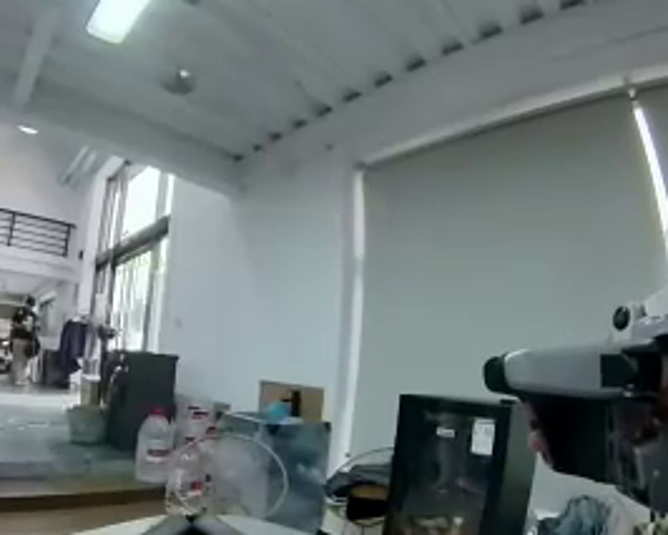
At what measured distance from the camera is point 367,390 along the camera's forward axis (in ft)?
8.110

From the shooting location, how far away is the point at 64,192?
5.032 metres

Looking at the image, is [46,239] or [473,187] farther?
[46,239]

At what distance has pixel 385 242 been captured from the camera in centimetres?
272.1

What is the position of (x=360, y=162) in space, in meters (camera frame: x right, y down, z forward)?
(0.209, -0.768, 2.898)

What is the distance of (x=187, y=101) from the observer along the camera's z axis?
255.2 cm

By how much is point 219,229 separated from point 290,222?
0.947 meters

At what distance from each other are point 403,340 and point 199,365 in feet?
6.405

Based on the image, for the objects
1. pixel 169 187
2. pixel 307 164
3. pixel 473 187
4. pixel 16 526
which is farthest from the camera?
pixel 169 187

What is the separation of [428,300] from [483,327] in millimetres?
377

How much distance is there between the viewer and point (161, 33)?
1911 millimetres

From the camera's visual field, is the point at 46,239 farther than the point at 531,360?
Yes

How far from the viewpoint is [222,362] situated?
3.146m

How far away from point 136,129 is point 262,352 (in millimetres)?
2027

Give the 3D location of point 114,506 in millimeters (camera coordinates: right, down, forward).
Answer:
(-1295, 1530, 1812)

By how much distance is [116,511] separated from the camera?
1.753 m

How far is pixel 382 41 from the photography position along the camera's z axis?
7.220ft

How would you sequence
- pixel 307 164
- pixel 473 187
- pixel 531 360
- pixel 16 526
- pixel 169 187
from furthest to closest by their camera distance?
pixel 169 187 → pixel 307 164 → pixel 473 187 → pixel 16 526 → pixel 531 360

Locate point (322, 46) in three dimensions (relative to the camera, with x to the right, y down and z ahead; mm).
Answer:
(3, -1303, 2204)

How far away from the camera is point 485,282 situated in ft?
7.381

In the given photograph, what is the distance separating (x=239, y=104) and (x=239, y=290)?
1511 millimetres

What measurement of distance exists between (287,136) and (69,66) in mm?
1724

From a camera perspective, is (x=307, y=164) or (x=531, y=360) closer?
(x=531, y=360)
